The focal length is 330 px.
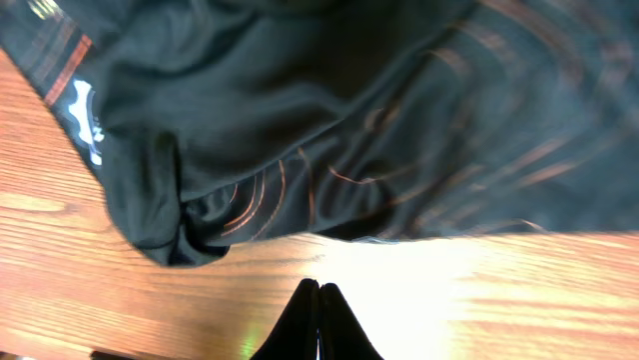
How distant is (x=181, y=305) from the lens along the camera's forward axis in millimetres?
251

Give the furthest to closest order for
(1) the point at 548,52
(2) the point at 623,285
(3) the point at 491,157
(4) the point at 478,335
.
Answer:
(4) the point at 478,335
(2) the point at 623,285
(3) the point at 491,157
(1) the point at 548,52

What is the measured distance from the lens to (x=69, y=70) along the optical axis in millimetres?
153

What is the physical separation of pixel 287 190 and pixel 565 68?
0.415 feet

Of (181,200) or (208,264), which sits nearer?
(181,200)

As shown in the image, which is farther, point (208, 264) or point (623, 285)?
point (208, 264)

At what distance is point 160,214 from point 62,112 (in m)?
0.072

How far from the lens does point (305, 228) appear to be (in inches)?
7.06

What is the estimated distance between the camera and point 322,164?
0.512 ft

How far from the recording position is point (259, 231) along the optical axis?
0.615 feet

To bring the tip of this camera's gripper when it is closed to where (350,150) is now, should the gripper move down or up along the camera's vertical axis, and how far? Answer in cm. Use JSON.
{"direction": "up", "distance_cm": 4.8}

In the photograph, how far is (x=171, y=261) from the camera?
0.708ft

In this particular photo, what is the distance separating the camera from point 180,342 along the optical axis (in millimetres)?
285

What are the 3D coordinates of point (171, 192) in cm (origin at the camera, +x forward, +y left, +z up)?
(17.9, 8.3, -0.6)

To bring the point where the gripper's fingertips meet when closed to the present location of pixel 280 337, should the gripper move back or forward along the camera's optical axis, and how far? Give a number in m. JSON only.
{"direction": "back", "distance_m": 0.034}

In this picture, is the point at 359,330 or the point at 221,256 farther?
the point at 221,256

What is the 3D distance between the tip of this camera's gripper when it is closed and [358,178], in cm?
7.3

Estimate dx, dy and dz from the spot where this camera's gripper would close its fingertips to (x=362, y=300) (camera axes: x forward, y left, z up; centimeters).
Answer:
(11.2, -2.8, -4.3)

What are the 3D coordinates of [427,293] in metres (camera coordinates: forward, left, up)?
(0.193, -0.064, -0.067)

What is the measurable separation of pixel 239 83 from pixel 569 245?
17.4cm

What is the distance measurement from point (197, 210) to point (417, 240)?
0.410 ft

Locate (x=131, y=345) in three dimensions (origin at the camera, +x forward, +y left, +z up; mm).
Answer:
(307, 181, -157)

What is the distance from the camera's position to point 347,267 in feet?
0.633

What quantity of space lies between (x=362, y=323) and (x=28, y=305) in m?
0.310

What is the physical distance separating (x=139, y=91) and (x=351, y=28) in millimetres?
103

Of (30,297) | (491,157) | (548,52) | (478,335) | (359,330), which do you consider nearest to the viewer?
(359,330)

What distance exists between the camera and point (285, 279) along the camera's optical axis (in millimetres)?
210
